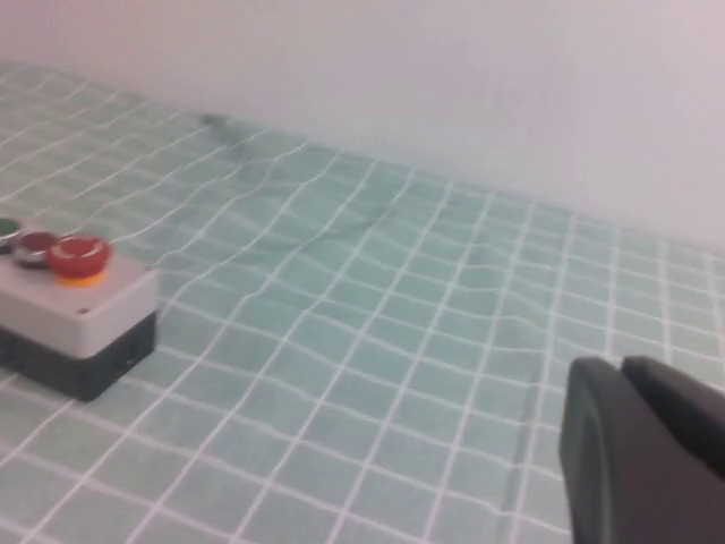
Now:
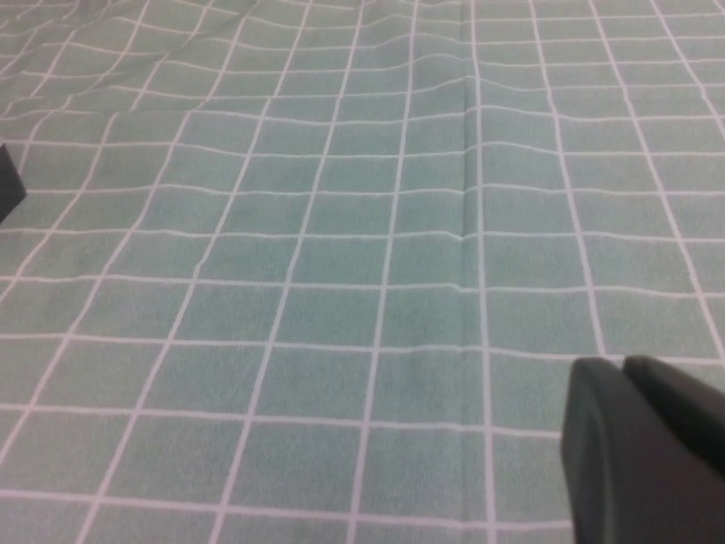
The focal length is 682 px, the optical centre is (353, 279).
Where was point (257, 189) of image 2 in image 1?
[340, 405]
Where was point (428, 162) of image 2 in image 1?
[488, 426]
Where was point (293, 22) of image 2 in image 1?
[408, 243]
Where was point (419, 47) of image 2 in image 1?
[507, 304]
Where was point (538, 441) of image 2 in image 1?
out of view
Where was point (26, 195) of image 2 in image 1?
[155, 349]
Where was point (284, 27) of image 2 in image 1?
[399, 247]
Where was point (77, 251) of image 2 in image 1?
[185, 419]
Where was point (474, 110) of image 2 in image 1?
[539, 385]
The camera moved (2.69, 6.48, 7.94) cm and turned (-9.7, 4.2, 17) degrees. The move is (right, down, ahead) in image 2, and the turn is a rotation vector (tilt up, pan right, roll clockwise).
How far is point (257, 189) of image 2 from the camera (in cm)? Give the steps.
Match in image 1: (340, 405)
Lens distortion: small
Without the rotation = (340, 405) rotated by (9.7, -4.2, -17) degrees = (311, 296)
Disparity in y = 296 − 189 = 107 px
Pixels from centre = 296 − 279 = 17 px
Depth = (focal length × move down − pixels from centre × move ahead) / disparity = (682 × 6.48 − 17 × 7.94) / 107 = (4419.36 − 134.98) / 107 = 4284.38 / 107 = 40.0 cm
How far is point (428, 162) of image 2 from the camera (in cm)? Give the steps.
Match in image 1: (488, 426)
Lens distortion: small
Without the rotation = (488, 426) rotated by (9.7, -4.2, -17) degrees = (455, 272)
Disparity in y = 272 − 162 = 110 px
Pixels from centre = 272 − 279 = -7 px
Depth = (focal length × move down − pixels from centre × move ahead) / disparity = (682 × 6.48 − (-7) × 7.94) / 110 = (4419.36 − (-55.58)) / 110 = 4474.94 / 110 = 40.7 cm
